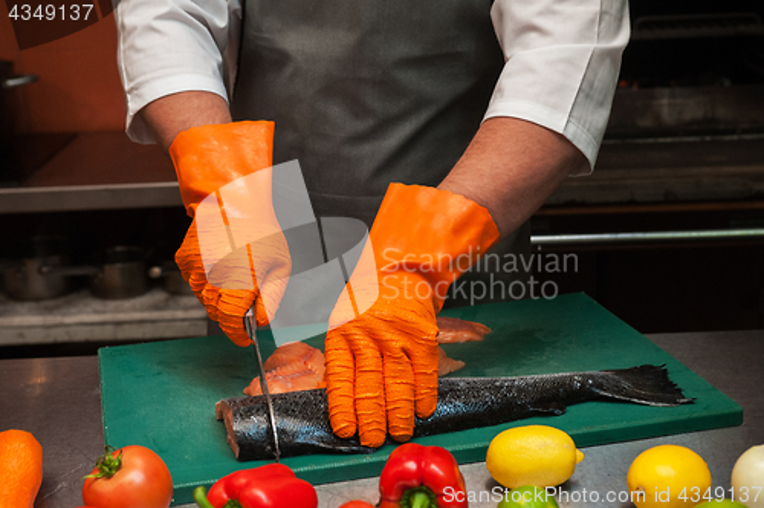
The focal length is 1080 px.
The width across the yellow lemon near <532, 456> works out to 53mm.
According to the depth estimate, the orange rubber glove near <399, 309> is 1076mm from the camera.
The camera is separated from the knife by 1082mm.
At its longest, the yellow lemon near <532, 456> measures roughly 86mm.
